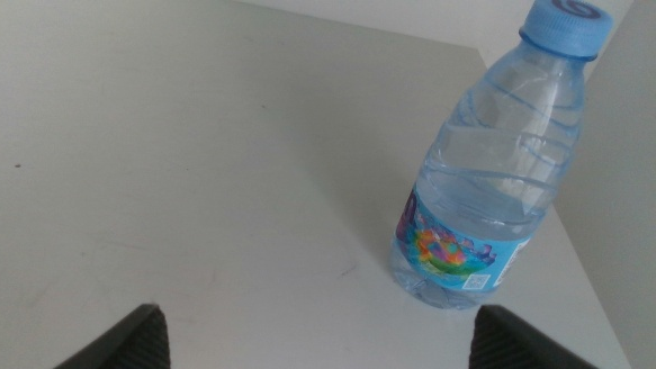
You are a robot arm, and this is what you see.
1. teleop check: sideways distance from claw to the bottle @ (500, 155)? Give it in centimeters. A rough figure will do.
Approximately 8 centimeters right.
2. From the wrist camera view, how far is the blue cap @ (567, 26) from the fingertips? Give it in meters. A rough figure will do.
approx 0.16 meters
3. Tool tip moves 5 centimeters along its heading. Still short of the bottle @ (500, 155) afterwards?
Yes
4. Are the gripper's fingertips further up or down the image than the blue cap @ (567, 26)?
In the image, the gripper's fingertips appear further down.
